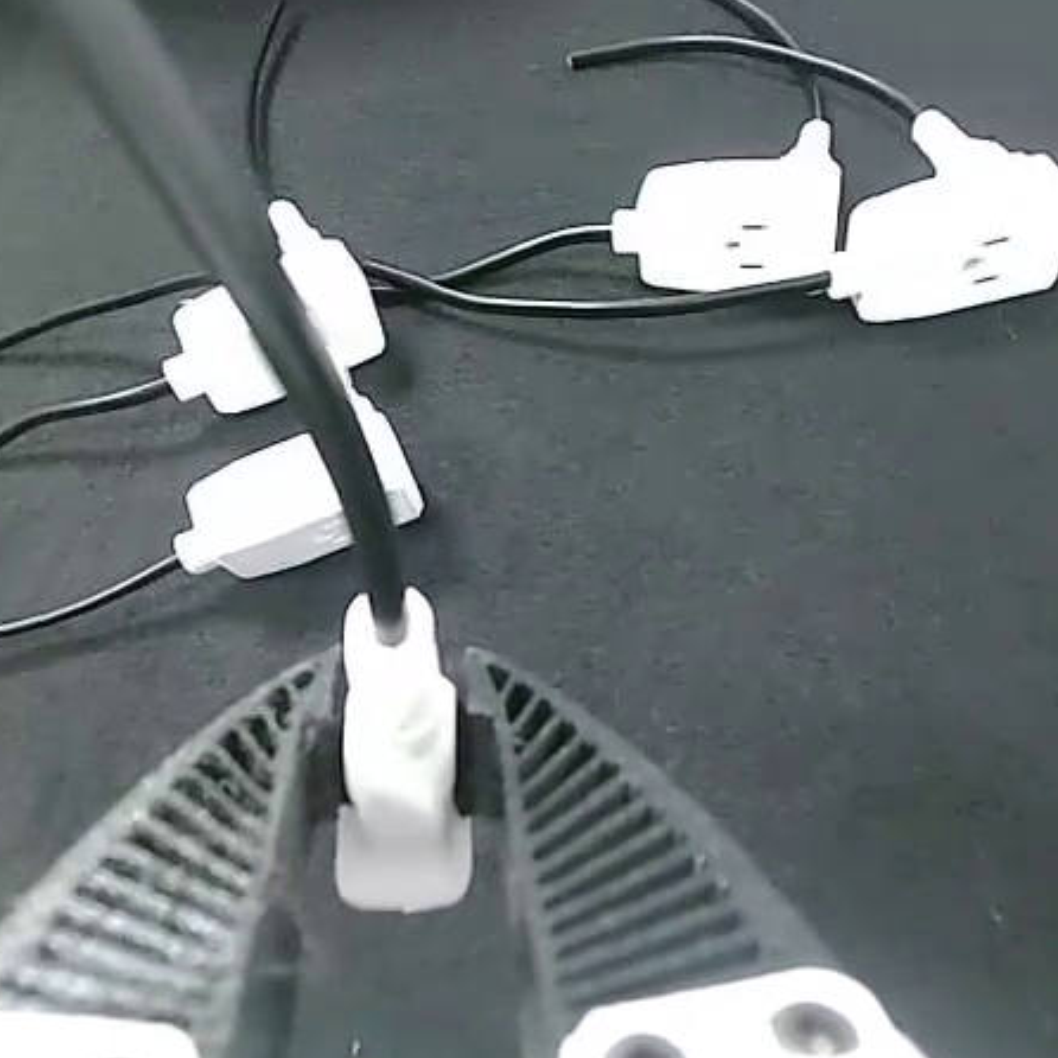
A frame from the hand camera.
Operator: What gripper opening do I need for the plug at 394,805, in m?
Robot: 0.013 metres
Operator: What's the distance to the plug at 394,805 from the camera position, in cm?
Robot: 12.1 centimetres
